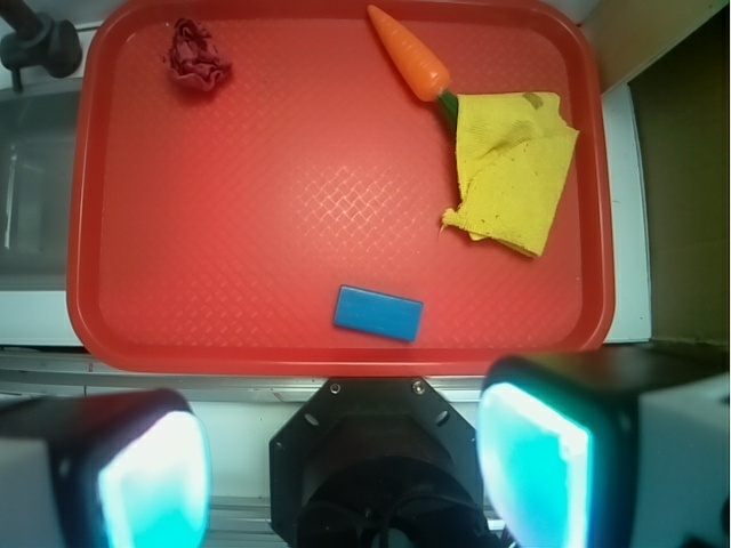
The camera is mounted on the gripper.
| sensor-to-yellow cloth at <514, 171> distance | 11.0 inches |
| the yellow cloth at <514, 171>–the carrot at <408, 51> distance | 4.8 inches |
| the blue block at <378, 313> distance from the red tray at <229, 228> | 5.1 inches |
| dist the point at <272, 30> to the dark red paper wad at <197, 54> | 2.8 inches |
| the red tray at <229, 228> depth from viewpoint | 11.3 inches |
| the blue block at <378, 313> depth | 10.9 inches |
| distance from camera to the dark red paper wad at <197, 54> | 10.4 inches |
